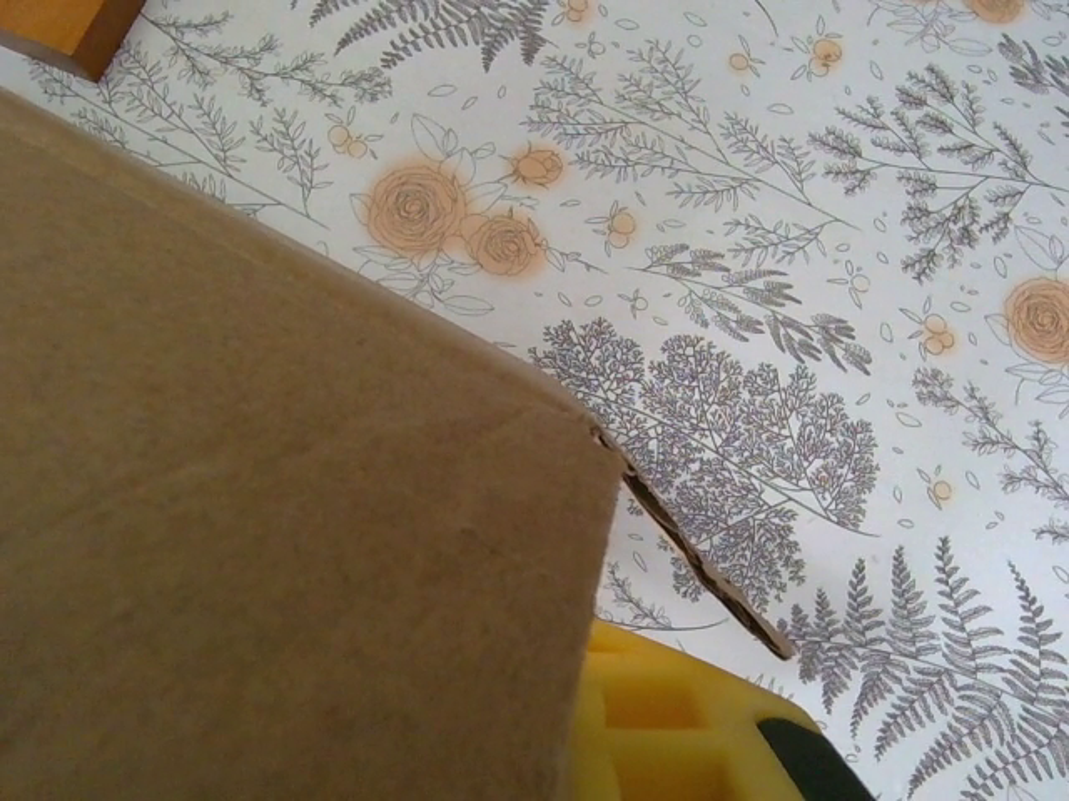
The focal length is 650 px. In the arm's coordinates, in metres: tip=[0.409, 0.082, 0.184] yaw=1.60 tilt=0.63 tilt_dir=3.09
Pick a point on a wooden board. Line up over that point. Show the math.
Wooden board: at (75, 34)
Where the gripper would land: (518, 569)
Gap right in the image: about -0.180 m
Gap up in the image: about 0.219 m
Image right, in the arm's axes = (cos(yaw), sin(yaw)) = (cos(1.60), sin(1.60)) = (-0.029, 1.000)
Image up, in the arm's axes = (-sin(yaw), cos(yaw)) = (-1.000, -0.029)
Move = gap right * image right + gap up * image up = -0.180 * (-0.029, 1.000) + 0.219 * (-1.000, -0.029) = (-0.214, -0.186) m
Target = tip + move = (0.409, 0.082) + (-0.214, -0.186) = (0.195, -0.104) m
Distance to move = sqrt((-0.214)^2 + (-0.186)^2) = 0.284 m
Already lined up (within 0.02 m)? 0.284 >= 0.02, so no
